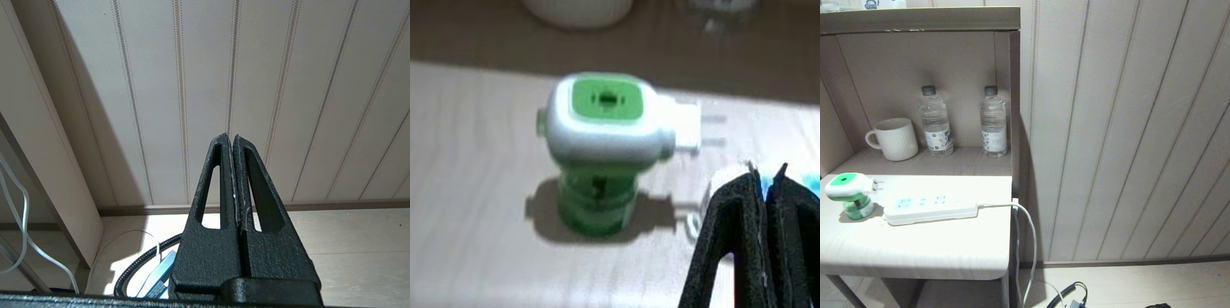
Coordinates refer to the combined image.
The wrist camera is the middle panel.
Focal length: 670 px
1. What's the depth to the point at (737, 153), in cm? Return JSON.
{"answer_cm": 44.4}
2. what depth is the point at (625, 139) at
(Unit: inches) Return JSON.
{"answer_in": 13.1}
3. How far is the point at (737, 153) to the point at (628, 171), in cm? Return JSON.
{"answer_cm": 12.6}
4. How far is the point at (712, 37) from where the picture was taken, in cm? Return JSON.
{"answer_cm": 54.6}
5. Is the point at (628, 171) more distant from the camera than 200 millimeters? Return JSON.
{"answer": true}
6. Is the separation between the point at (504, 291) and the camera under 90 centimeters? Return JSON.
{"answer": true}
